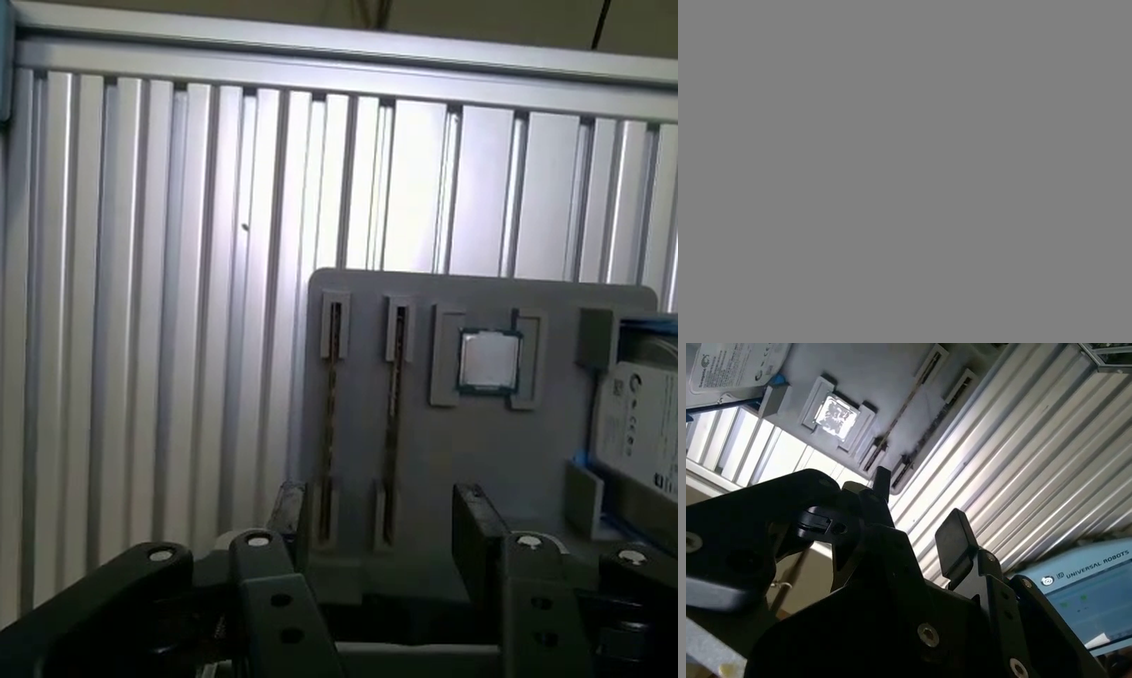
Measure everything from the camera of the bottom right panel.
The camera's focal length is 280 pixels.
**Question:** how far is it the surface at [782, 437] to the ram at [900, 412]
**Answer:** 13.7 centimeters

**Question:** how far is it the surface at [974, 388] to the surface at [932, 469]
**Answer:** 10.0 centimeters

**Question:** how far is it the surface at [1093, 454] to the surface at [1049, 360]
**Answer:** 12.4 centimeters

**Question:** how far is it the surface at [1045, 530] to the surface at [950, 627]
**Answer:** 34.3 centimeters

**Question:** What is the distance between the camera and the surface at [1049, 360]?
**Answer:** 27.4 centimeters

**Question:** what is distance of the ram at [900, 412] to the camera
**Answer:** 28.9 centimeters

